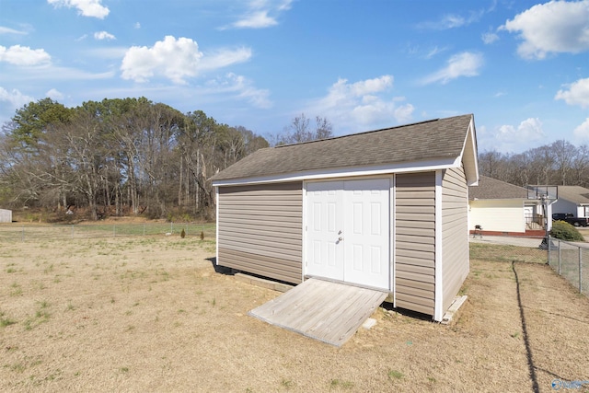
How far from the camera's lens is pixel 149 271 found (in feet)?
28.6

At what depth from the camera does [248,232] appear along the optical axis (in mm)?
7520

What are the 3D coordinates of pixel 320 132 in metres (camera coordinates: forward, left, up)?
(33.25, -3.06, 7.52)

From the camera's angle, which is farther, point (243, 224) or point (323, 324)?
point (243, 224)

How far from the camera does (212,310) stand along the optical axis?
17.7 feet

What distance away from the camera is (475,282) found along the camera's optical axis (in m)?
7.32

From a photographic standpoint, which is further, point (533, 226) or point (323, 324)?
point (533, 226)

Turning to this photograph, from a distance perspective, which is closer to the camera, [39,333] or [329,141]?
[39,333]

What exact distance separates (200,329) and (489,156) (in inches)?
2298

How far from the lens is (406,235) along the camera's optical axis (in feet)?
16.1

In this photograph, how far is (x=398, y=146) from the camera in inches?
213

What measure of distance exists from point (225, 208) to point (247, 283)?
2229 millimetres

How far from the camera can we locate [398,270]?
4.99 metres

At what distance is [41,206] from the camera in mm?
29625

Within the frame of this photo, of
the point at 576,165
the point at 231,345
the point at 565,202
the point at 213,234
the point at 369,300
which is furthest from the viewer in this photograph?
the point at 576,165

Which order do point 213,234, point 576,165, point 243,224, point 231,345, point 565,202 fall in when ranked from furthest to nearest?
point 576,165 → point 565,202 → point 213,234 → point 243,224 → point 231,345

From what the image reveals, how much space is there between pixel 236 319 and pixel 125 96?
37.1 meters

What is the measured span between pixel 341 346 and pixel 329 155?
12.7ft

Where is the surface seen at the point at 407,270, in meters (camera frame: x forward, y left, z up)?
(4.90, -1.94, -1.27)

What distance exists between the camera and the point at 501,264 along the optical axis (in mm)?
9633

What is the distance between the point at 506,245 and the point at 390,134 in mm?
12081

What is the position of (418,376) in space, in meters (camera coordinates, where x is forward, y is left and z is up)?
(3.22, -1.40, -2.04)

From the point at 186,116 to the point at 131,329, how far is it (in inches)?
1341
